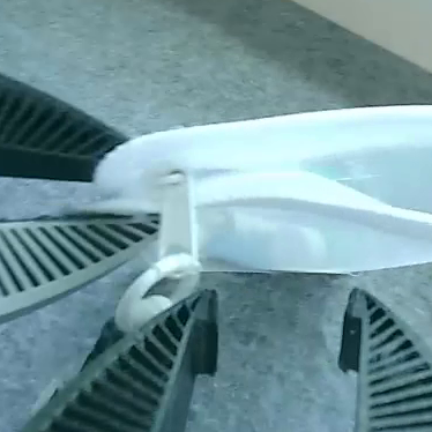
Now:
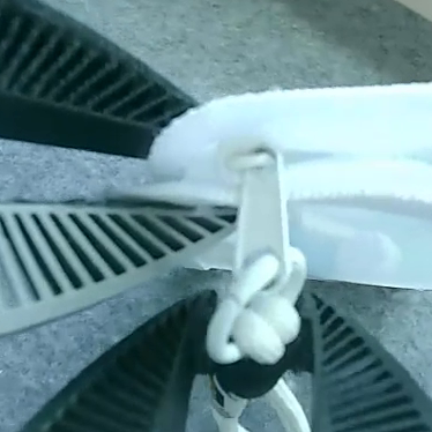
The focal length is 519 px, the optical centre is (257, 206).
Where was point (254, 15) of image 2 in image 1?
[188, 37]
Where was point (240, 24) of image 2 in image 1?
[175, 47]
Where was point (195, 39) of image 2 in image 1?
[134, 64]
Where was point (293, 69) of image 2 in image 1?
[229, 86]
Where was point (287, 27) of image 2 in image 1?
[220, 46]
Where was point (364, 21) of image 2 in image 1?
[291, 36]
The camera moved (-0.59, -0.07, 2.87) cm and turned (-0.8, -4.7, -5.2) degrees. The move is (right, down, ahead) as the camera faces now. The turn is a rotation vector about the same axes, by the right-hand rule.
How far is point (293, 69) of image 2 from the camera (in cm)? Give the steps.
Same point in image 1: (229, 86)
Lens distortion: small
Without the rotation = (229, 86) rotated by (0.8, 4.7, 5.2) degrees = (283, 78)
Parallax in x = 283 - 293 = -10 px
Pixels from centre = 283 - 257 = 26 px
Depth = (focal length * move right - pixels from centre * move ahead) / parallax = (519 * (-0.59) - 26 * 2.87) / (-10) = (-306.21 - 74.62) / (-10) = -380.83 / (-10) = 38.1 cm
